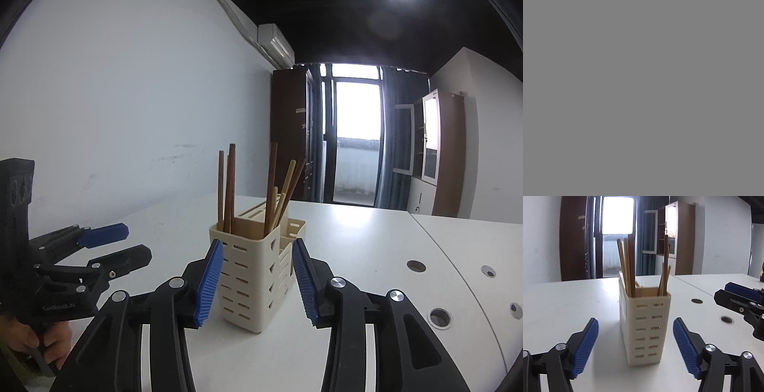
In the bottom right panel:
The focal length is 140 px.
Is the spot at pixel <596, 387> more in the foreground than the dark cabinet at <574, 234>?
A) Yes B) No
A) Yes
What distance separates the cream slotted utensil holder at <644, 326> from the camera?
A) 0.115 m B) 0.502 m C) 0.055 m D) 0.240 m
D) 0.240 m
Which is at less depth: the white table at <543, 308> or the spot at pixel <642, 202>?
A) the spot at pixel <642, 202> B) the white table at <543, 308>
B) the white table at <543, 308>
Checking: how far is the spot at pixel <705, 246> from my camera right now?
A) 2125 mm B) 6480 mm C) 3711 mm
A) 2125 mm
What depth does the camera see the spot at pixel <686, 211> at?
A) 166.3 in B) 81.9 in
B) 81.9 in
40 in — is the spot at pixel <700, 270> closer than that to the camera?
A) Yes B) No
B) No
